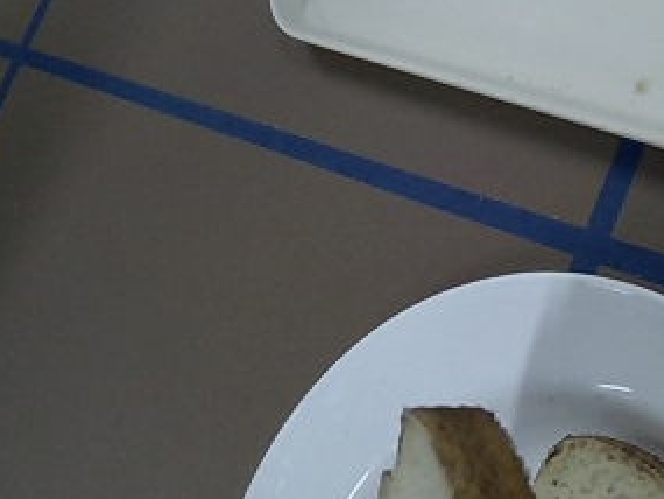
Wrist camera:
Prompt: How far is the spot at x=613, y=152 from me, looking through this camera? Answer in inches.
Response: 14.2 in or so.

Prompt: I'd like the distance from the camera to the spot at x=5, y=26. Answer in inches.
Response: 25.8 in or so.

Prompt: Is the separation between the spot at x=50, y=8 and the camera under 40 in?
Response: yes

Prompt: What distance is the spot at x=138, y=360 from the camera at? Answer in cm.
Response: Close to 48.8 cm.

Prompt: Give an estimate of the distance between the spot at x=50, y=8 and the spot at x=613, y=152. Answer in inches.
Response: It's about 15.2 in.

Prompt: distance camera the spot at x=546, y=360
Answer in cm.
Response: 32.4 cm, roughly.

